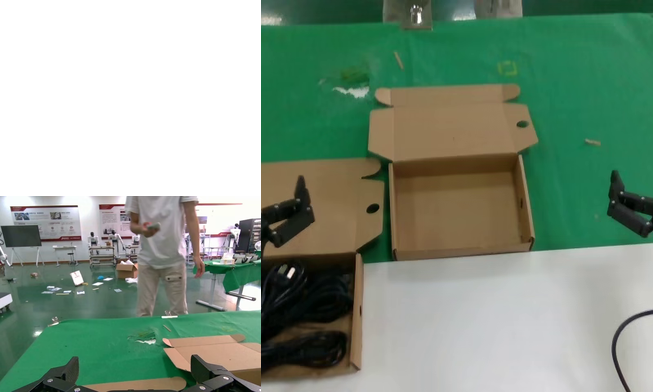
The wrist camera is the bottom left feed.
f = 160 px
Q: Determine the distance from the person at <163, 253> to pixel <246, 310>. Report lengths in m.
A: That's roughly 2.152 m.
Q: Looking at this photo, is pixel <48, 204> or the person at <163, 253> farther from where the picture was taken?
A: Pixel <48, 204> is deeper.
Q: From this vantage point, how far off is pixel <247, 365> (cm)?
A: Estimated at 40.1 cm.
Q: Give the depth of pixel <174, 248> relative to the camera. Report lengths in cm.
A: 118.4 cm, roughly.
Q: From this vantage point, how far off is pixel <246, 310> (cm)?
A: Looks like 252.1 cm.
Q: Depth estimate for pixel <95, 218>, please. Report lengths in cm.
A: That's 738.3 cm.
